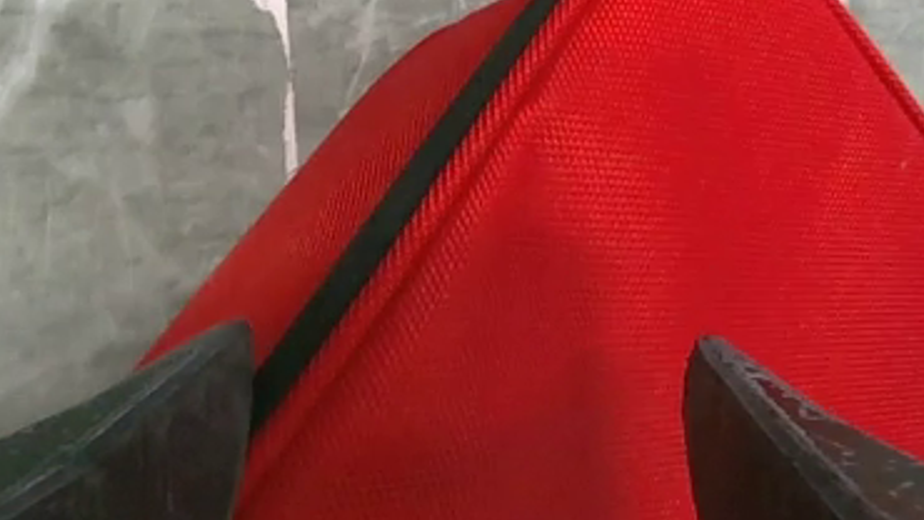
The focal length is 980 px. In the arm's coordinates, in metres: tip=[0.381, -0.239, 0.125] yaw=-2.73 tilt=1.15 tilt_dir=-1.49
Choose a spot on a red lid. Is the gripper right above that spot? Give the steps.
Red lid: pixel (660, 256)
Going straight down, the gripper lands at: (421, 354)
Gap right in the image ~ 0.053 m
Gap up in the image ~ 0.021 m
Image right, in the arm's axes = (cos(yaw), sin(yaw)) = (cos(-2.73), sin(-2.73)) = (-0.916, -0.400)
Image up, in the arm's axes = (-sin(yaw), cos(yaw)) = (0.400, -0.916)
Move = gap right * image right + gap up * image up = 0.053 * (-0.916, -0.400) + 0.021 * (0.400, -0.916) = (-0.040, -0.040) m
Target = tip + move = (0.381, -0.239) + (-0.040, -0.040) = (0.341, -0.279) m
Distance to move = sqrt((-0.040)**2 + (-0.040)**2) = 0.057 m
Lined up (within 0.02 m)? 0.057 >= 0.02, so no
